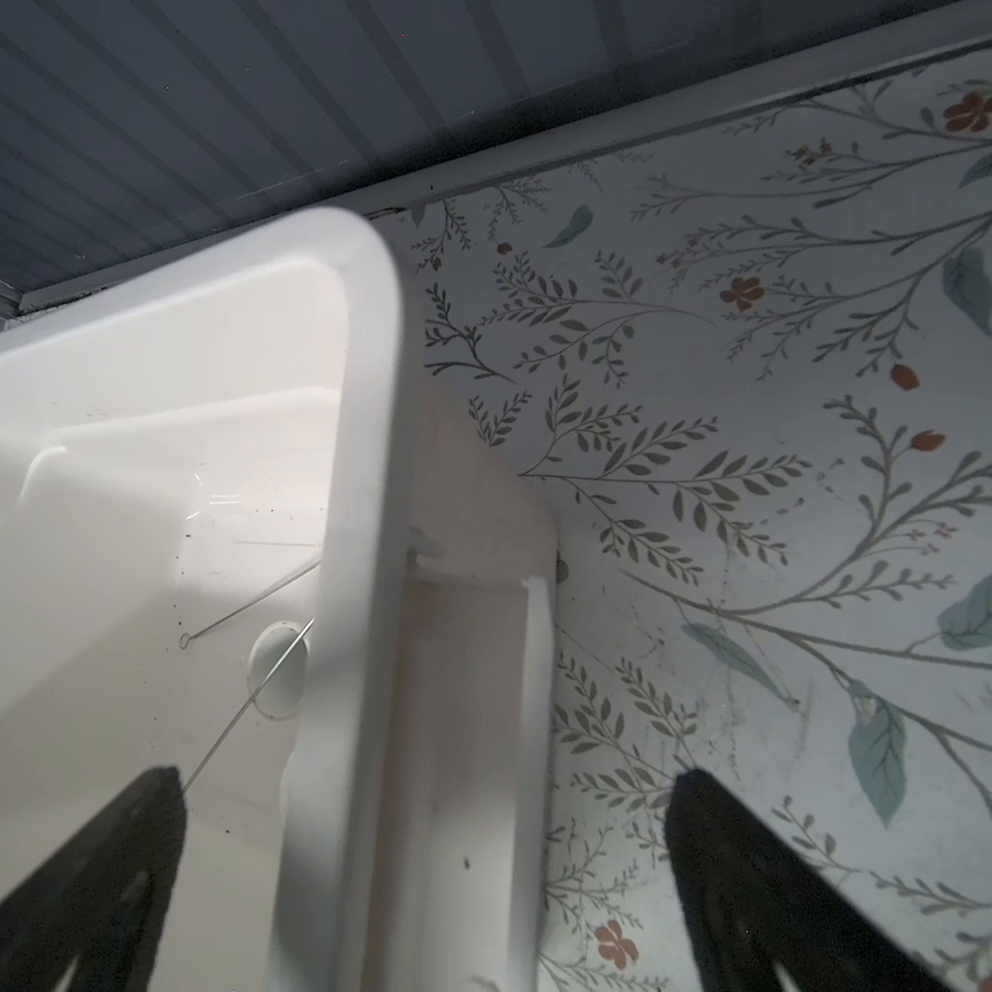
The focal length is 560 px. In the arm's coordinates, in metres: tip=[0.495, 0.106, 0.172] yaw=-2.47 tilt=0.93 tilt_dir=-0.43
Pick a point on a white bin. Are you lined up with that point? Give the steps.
White bin: pixel (100, 473)
Spot straight below the gripper: (621, 732)
Error right in the image ≈ -0.284 m
Error up in the image ≈ 0.135 m
Image right, in the arm's axes = (cos(yaw), sin(yaw)) = (cos(-2.47), sin(-2.47)) = (-0.783, -0.622)
Image up, in the arm's axes = (-sin(yaw), cos(yaw)) = (0.622, -0.783)
Move = error right × image right + error up × image up = -0.284 × (-0.783, -0.622) + 0.135 × (0.622, -0.783) = (0.306, 0.071) m
New position = tip + move = (0.495, 0.106) + (0.306, 0.071) = (0.801, 0.177) m
Distance to move = √(0.306² + 0.071²) = 0.314 m
Lined up (within 0.02 m)? 0.314 ≥ 0.02, so no
